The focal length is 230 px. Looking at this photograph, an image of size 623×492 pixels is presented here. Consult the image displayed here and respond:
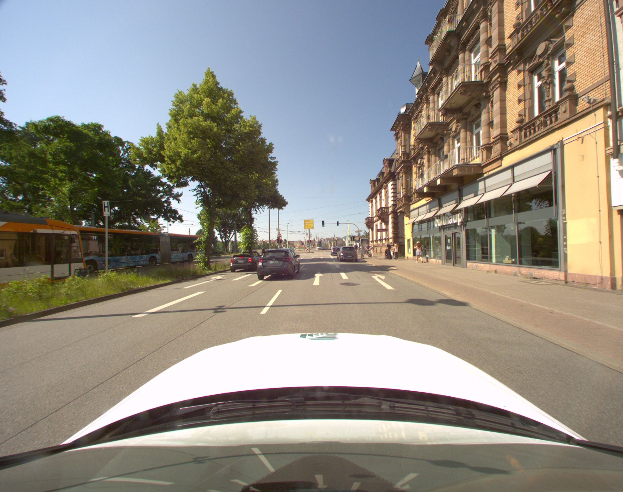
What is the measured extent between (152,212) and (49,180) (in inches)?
867

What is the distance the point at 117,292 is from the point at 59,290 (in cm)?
141

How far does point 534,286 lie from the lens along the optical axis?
7699 millimetres

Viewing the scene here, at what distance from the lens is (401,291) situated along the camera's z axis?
304 inches

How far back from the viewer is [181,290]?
28.7 ft

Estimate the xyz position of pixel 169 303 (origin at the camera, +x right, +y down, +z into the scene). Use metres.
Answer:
(-4.20, 1.66, 6.67)

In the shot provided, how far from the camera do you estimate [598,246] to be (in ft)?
23.3

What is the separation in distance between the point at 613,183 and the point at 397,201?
1838cm

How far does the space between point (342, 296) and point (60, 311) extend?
7685 mm

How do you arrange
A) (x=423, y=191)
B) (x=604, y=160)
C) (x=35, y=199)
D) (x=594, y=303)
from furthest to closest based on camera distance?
(x=35, y=199), (x=423, y=191), (x=604, y=160), (x=594, y=303)

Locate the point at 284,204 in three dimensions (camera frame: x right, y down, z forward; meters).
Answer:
(-3.66, -4.72, 27.55)

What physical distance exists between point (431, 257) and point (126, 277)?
1862 cm

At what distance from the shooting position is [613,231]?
683cm

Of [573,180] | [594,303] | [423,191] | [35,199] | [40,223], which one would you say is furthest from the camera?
[35,199]

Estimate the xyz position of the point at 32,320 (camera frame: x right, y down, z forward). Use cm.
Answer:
(-660, 175, 544)

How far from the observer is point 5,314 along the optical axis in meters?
5.45

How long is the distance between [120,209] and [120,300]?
44315 millimetres

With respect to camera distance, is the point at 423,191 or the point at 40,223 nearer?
the point at 40,223

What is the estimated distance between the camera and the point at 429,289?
321 inches

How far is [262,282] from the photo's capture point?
1013cm

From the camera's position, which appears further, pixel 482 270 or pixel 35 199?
pixel 35 199

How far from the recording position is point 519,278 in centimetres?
920

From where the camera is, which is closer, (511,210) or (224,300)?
(224,300)
